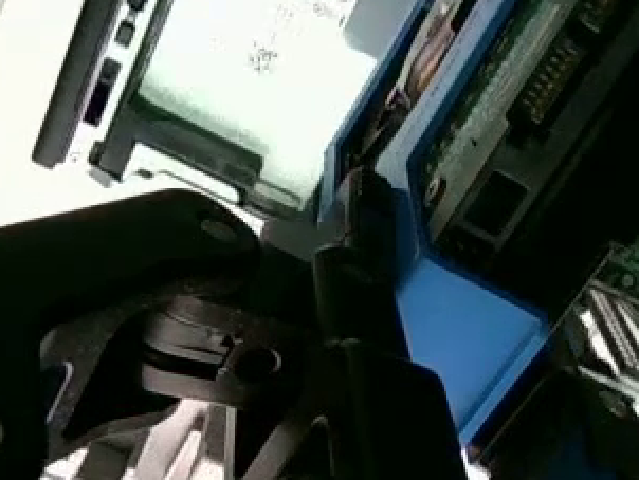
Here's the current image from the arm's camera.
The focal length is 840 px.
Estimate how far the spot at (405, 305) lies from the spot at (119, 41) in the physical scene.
20.8 cm

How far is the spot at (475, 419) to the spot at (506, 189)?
3.8 cm

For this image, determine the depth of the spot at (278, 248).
12.1 cm

